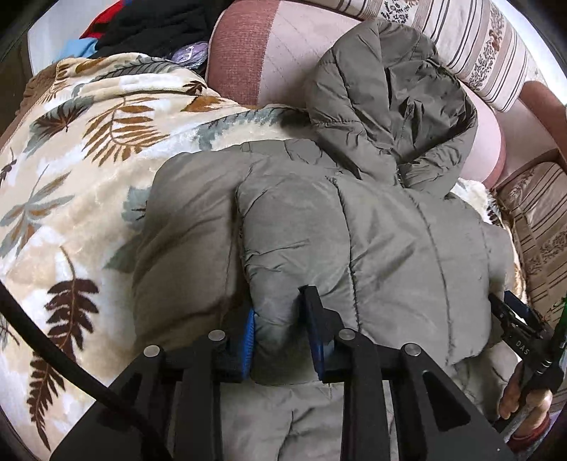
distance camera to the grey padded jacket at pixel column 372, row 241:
0.122 metres
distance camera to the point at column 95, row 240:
0.141 metres
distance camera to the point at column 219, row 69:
0.274 metres
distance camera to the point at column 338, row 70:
0.174 metres
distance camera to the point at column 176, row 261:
0.111 metres
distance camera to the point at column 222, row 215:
0.124 metres
